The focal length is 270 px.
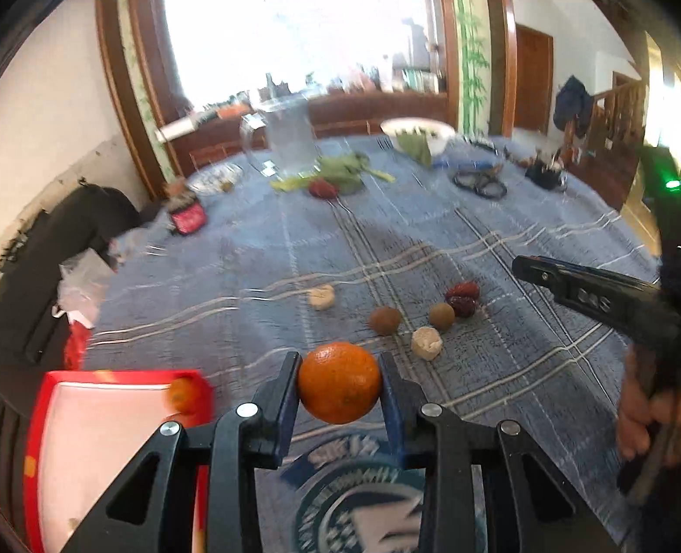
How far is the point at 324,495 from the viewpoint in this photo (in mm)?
129

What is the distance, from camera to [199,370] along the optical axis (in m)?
0.205

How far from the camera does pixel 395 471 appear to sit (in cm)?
12.6

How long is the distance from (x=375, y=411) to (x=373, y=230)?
0.193 metres

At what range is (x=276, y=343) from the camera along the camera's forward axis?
0.216 m

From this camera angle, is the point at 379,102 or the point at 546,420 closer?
the point at 546,420

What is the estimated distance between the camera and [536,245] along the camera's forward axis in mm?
270

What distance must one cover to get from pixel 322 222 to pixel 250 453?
304 mm

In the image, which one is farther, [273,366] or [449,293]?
[449,293]

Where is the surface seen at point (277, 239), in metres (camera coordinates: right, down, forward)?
(-0.078, -0.046, 0.325)

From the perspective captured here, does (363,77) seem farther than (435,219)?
Yes

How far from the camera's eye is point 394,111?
81.4 centimetres

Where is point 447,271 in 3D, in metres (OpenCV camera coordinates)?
(0.103, -0.006, 0.246)

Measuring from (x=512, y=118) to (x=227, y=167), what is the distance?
3.419 feet

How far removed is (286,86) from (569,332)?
1.175 metres

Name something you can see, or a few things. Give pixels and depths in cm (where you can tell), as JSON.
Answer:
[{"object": "round printed emblem", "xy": [355, 509], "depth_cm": 12.0}, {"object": "orange", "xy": [339, 382], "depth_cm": 9.2}, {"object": "red box", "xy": [51, 396]}, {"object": "clear jug", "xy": [290, 139]}, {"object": "leafy greens", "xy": [342, 170], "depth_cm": 43.1}]

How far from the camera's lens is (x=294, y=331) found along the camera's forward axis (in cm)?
22.6

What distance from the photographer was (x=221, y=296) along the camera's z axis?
0.871 ft
